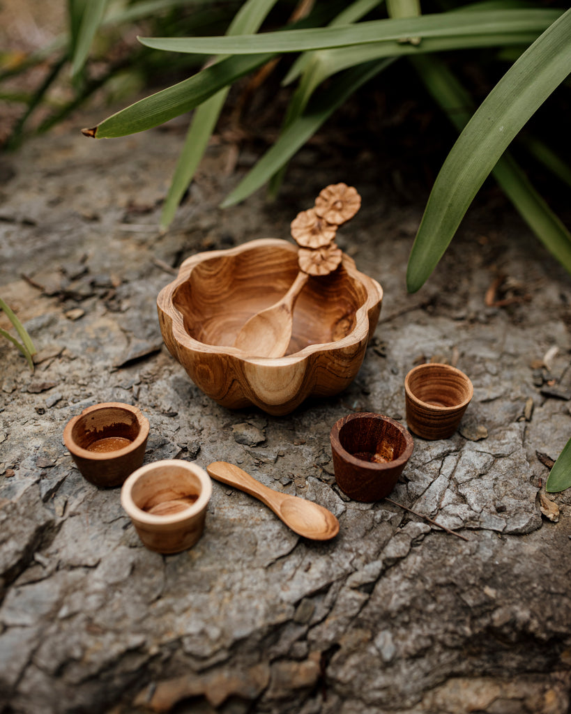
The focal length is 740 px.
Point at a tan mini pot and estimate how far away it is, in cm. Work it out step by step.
Pixel: (168, 504)
Opposite edges: (166, 553), (169, 459)
Apparent size = sqrt((169 - 166)^2 + (553 - 459)^2) = 94 px
Real size: about 5.3 cm
Depth = focal length * real size / apparent size = 740 * 5.3 / 94 = 41.7 cm
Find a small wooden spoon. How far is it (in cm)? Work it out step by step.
Pixel: (280, 503)
Opposite edges: (210, 464), (336, 534)
Apparent size = sqrt((336 - 210)^2 + (534 - 464)^2) = 144 px
Real size: about 8.5 cm
Depth = focal length * real size / apparent size = 740 * 8.5 / 144 = 43.7 cm
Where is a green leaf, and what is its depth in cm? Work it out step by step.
Pixel: (362, 32)
Opposite edges: (139, 40), (559, 15)
Apparent size = sqrt((559 - 139)^2 + (40 - 15)^2) = 421 px
Real size: about 30.5 cm
Depth = focal length * real size / apparent size = 740 * 30.5 / 421 = 53.6 cm
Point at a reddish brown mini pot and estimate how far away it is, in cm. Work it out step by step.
Pixel: (369, 454)
Opposite edges: (362, 500), (374, 414)
Apparent size = sqrt((374 - 362)^2 + (500 - 414)^2) = 87 px
Real size: about 5.4 cm
Depth = focal length * real size / apparent size = 740 * 5.4 / 87 = 45.9 cm
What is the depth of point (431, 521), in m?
0.45
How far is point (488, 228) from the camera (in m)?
0.68
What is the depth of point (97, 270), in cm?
62.4
